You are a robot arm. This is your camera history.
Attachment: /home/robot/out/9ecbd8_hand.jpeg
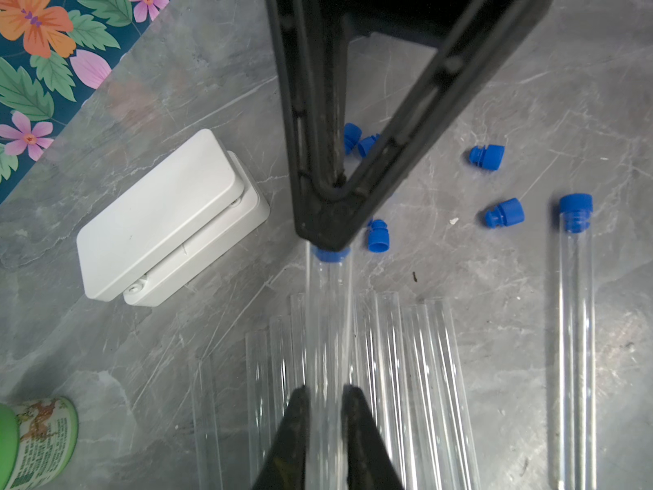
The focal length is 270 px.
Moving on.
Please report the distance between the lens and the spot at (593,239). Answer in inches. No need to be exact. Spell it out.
six inches
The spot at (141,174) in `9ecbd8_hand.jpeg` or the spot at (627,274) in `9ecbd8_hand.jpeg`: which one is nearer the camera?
the spot at (627,274) in `9ecbd8_hand.jpeg`
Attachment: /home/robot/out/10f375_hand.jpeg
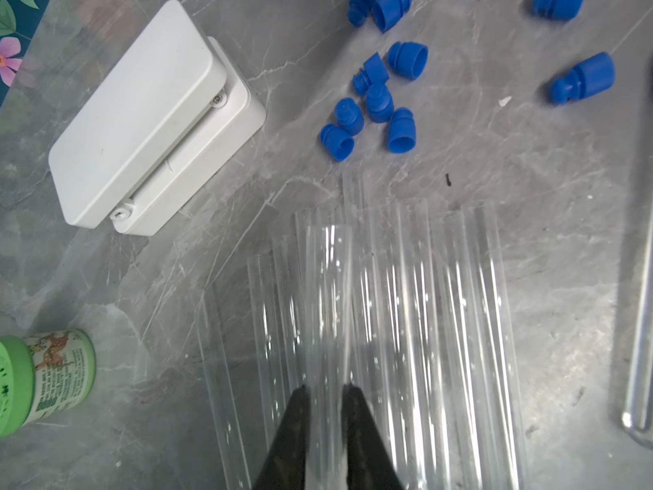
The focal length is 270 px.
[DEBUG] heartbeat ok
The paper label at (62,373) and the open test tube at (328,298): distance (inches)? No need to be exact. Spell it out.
nine inches
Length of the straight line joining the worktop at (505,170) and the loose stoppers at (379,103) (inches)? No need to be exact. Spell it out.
three inches
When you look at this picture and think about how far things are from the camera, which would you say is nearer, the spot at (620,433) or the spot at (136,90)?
the spot at (620,433)
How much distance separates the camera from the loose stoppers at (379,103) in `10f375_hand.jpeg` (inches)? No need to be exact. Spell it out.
six inches
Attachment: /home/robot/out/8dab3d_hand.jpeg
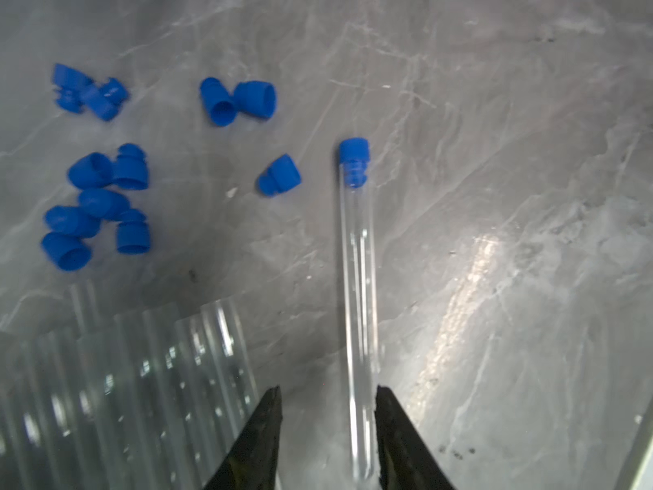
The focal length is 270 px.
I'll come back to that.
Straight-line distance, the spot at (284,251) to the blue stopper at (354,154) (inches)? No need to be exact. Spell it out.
two inches
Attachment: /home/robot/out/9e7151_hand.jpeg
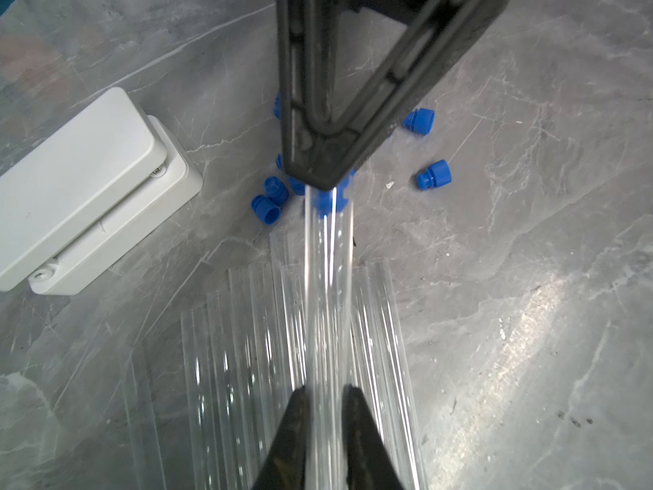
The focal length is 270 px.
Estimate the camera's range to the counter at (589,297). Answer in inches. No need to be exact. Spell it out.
six inches
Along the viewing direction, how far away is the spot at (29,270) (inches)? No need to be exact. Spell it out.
seven inches
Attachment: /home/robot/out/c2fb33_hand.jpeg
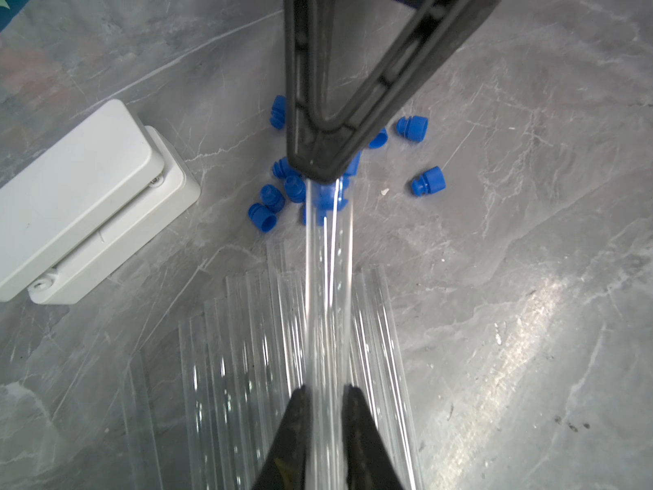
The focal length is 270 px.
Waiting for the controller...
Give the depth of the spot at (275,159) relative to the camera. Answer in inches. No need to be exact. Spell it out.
nine inches
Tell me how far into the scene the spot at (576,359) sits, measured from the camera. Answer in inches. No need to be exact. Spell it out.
six inches
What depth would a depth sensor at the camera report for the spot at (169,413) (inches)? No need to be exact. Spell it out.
eight inches
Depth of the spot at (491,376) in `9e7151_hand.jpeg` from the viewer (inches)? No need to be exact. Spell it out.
six inches
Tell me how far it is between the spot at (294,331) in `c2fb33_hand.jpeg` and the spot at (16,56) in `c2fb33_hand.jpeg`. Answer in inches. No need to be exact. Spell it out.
seventeen inches
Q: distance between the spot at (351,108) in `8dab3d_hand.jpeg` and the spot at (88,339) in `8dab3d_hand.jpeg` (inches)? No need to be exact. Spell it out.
seven inches
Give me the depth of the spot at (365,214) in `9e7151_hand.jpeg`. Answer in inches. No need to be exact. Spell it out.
eight inches
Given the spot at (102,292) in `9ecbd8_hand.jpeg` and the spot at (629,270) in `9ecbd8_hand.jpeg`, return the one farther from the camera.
the spot at (102,292) in `9ecbd8_hand.jpeg`
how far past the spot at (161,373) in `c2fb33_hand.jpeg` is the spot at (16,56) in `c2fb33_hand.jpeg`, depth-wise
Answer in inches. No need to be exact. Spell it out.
five inches
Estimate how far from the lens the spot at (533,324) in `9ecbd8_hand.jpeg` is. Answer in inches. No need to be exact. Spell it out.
six inches
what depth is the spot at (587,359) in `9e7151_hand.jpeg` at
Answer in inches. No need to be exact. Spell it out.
six inches
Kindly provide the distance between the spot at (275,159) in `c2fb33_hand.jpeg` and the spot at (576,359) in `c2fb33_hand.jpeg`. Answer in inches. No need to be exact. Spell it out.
nine inches
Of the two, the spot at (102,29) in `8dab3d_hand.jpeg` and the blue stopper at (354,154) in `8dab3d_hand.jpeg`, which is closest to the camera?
the blue stopper at (354,154) in `8dab3d_hand.jpeg`
